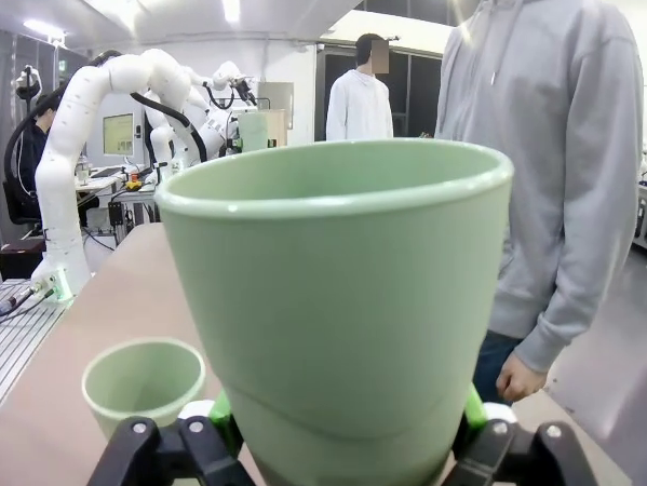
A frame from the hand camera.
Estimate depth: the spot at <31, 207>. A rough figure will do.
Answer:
I'd estimate 242 cm.
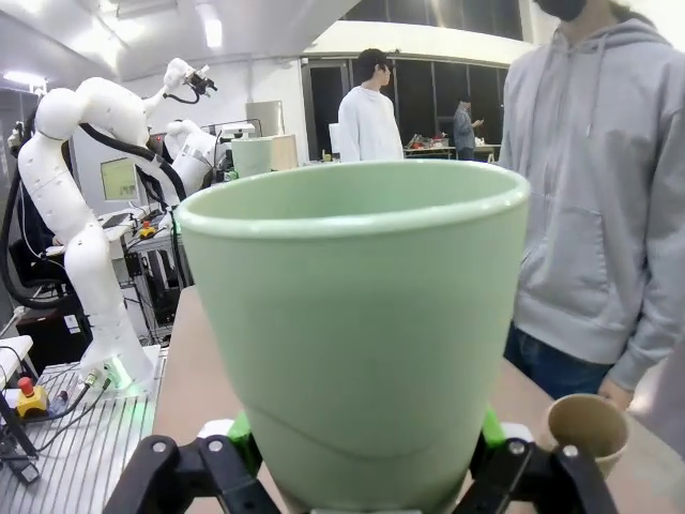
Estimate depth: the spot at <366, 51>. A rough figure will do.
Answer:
I'd estimate 221 cm.
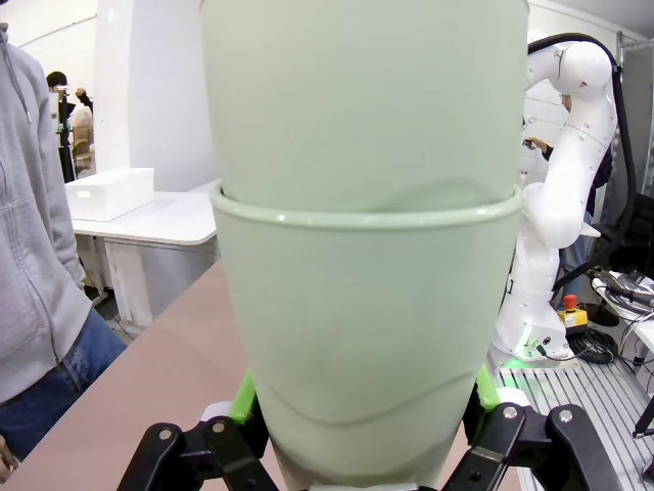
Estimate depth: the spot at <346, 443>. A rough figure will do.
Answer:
I'd estimate 9 cm.
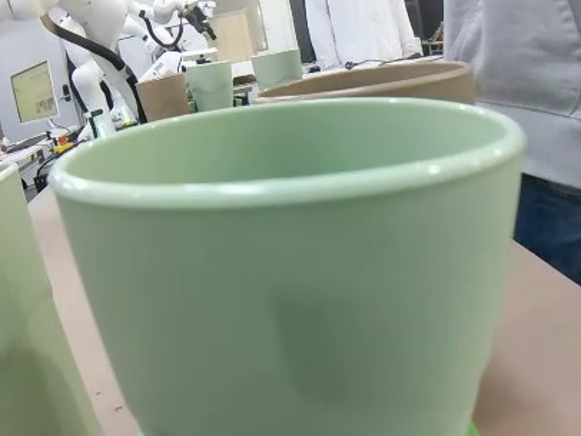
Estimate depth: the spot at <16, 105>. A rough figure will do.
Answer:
I'd estimate 322 cm.
